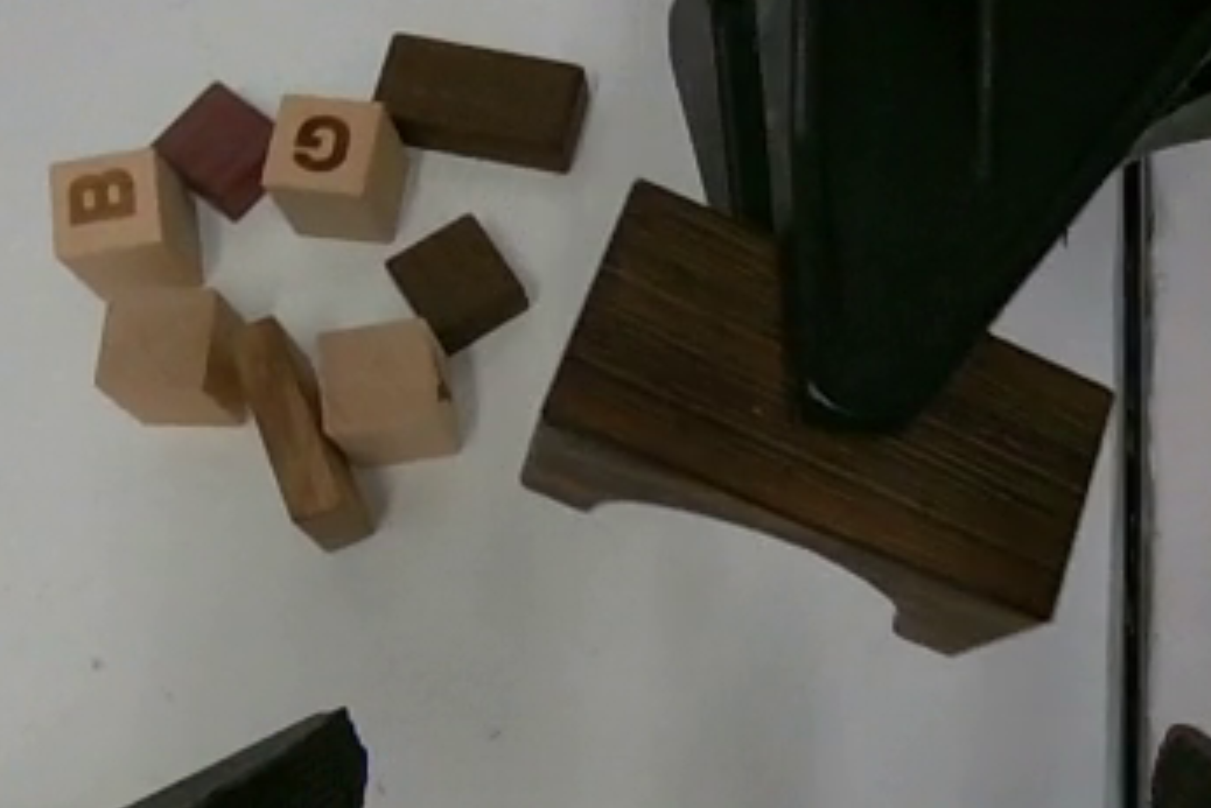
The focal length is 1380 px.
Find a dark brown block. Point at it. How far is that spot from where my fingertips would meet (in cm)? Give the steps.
Where the fingertips would meet: at (748, 749), depth ~ 14.9 cm
Dark brown block: at (953, 515), depth ~ 14.9 cm
Forward = object depth - fingertip depth = 14.9 - 14.9 = 0.0 cm
Right of the fingertips ~ 2.2 cm
Down from the fingertips ~ -2.5 cm
Distance = sqrt(forward**2 + right**2 + down**2) = sqrt(0.0**2 + 2.2**2 + (-2.5)**2) = 3.3 cm
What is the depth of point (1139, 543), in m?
0.392
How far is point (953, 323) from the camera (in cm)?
14.5
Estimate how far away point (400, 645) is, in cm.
38.0
